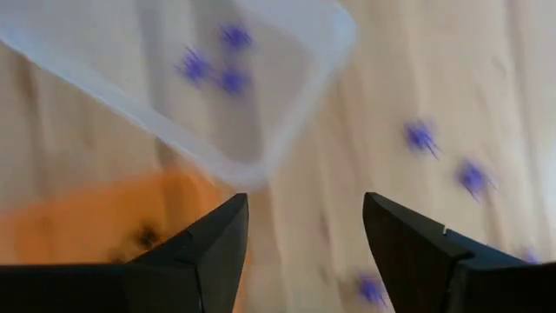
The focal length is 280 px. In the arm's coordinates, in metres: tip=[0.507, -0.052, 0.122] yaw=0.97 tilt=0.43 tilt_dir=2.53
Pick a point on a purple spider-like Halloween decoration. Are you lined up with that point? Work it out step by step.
Purple spider-like Halloween decoration: at (236, 38)
Spot straight below the gripper: (296, 188)
Gap right in the image ≈ -0.048 m
Gap up in the image ≈ 0.122 m
Image right, in the arm's axes = (cos(yaw), sin(yaw)) = (cos(0.97), sin(0.97)) = (0.565, 0.825)
Image up, in the arm's axes = (-sin(yaw), cos(yaw)) = (-0.825, 0.565)
Move = gap right * image right + gap up * image up = -0.048 * (0.565, 0.825) + 0.122 * (-0.825, 0.565) = (-0.128, 0.029) m
New position = tip + move = (0.507, -0.052) + (-0.128, 0.029) = (0.379, -0.023) m
Length of the move = sqrt((-0.128)^2 + 0.029^2) = 0.131 m
Lined up (within 0.02 m)? 0.131 >= 0.02, so no
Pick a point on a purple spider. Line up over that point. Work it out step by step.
Purple spider: at (420, 138)
Spot straight below the gripper: (296, 188)
Gap right in the image ≈ 0.105 m
Gap up in the image ≈ 0.042 m
Image right, in the arm's axes = (cos(yaw), sin(yaw)) = (cos(0.97), sin(0.97)) = (0.565, 0.825)
Image up, in the arm's axes = (-sin(yaw), cos(yaw)) = (-0.825, 0.565)
Move = gap right * image right + gap up * image up = 0.105 * (0.565, 0.825) + 0.042 * (-0.825, 0.565) = (0.025, 0.110) m
New position = tip + move = (0.507, -0.052) + (0.025, 0.110) = (0.532, 0.058) m
Length of the move = sqrt(0.025^2 + 0.110^2) = 0.113 m
Lined up already (within 0.02 m)? 0.113 >= 0.02, so no
